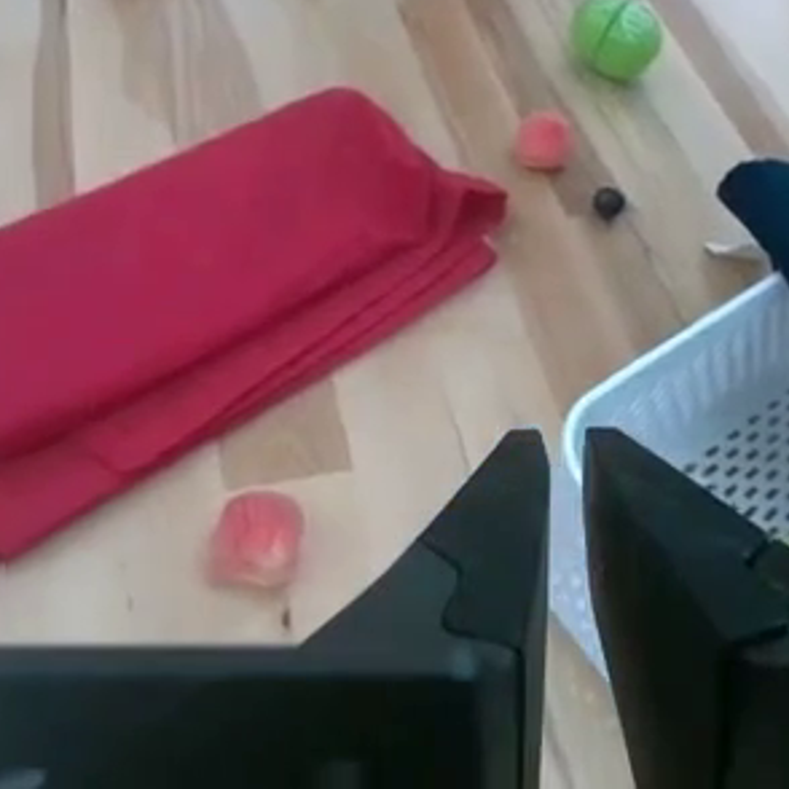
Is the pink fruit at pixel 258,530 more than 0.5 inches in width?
yes
